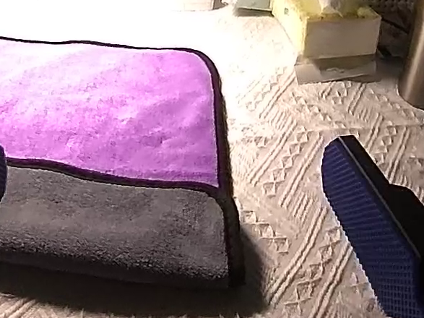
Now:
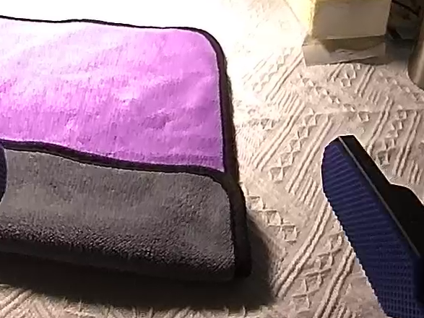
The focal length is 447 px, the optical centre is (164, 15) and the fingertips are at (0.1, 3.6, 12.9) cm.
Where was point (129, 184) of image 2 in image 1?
[128, 199]
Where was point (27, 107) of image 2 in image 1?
[29, 126]
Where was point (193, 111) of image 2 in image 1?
[189, 130]
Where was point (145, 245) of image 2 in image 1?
[143, 256]
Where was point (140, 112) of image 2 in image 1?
[138, 130]
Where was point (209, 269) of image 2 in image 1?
[204, 278]
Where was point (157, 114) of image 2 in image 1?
[154, 132]
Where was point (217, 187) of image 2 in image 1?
[212, 201]
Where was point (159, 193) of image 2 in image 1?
[156, 207]
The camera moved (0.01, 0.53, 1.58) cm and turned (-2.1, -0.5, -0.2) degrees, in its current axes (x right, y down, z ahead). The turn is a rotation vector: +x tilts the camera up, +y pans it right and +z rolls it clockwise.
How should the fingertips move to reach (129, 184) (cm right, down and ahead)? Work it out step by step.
Same point in image 1: (128, 199)
Lens distortion: too large to triangulate
Estimated depth ≈ 29.0 cm
Right of the camera ≈ -2.4 cm
Down from the camera ≈ 11.6 cm
Offset = (right, down, depth) - fingertips = (-2.4, 11.6, 29.0) - (0.1, 3.6, 12.9) = (-2.5, 8.0, 16.1) cm
Between the fingers? no
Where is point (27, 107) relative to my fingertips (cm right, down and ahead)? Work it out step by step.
Same point in image 1: (29, 126)
Lens distortion: too large to triangulate
Estimated depth ≈ 36.2 cm
Right of the camera ≈ -11.7 cm
Down from the camera ≈ 7.8 cm
Offset = (right, down, depth) - fingertips = (-11.7, 7.8, 36.2) - (0.1, 3.6, 12.9) = (-11.8, 4.2, 23.3) cm
Between the fingers? no
